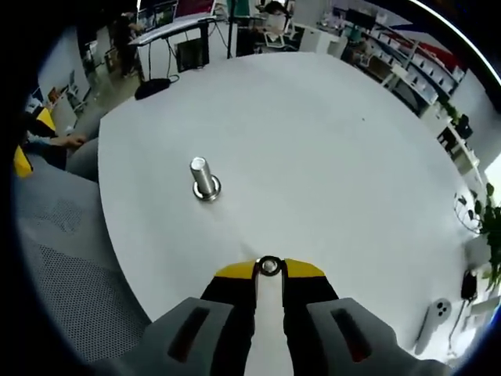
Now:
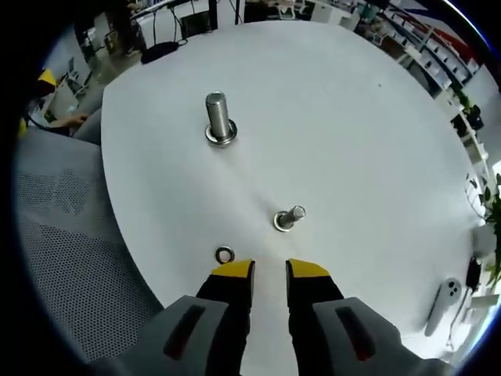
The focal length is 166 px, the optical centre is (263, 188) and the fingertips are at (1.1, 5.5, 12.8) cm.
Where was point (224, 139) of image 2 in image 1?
[210, 196]
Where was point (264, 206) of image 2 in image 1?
[251, 253]
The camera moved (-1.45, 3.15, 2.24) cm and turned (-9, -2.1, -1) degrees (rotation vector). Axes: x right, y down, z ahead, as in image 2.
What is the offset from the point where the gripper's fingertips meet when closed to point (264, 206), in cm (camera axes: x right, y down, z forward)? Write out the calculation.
Same point in image 1: (251, 253)
Lens distortion: too large to triangulate
Estimated depth ~ 17.1 cm
Right of the camera = (x - centre x) * depth / focal length = (264 - 263) * 17.1 / 166 = 0.1 cm
Down from the camera = (y - centre y) * depth / focal length = (206 - 188) * 17.1 / 166 = 1.9 cm
From the fingertips = (right, down, depth) - fingertips = (0.1, 1.9, 17.1) - (1.1, 5.5, 12.8) = (-1.0, -3.6, 4.3) cm
If I closed now, would that point be between the fingertips? no
